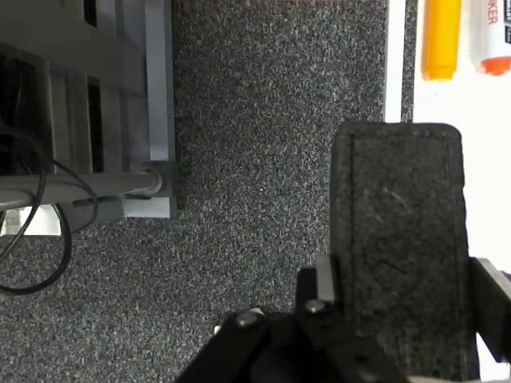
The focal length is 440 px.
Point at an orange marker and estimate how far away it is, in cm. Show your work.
Position in the image: (439, 53)
Edge pixels: (424, 38), (457, 41)
Apparent size = √((457 − 424)² + (41 − 38)²) = 33 px
Physical size ≈ 1.7 cm
Depth = focal length × physical size / apparent size = 440 × 1.7 / 33 = 22.7 cm
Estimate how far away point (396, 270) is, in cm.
15.8
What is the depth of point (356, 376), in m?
0.090
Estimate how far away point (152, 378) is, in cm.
111.1
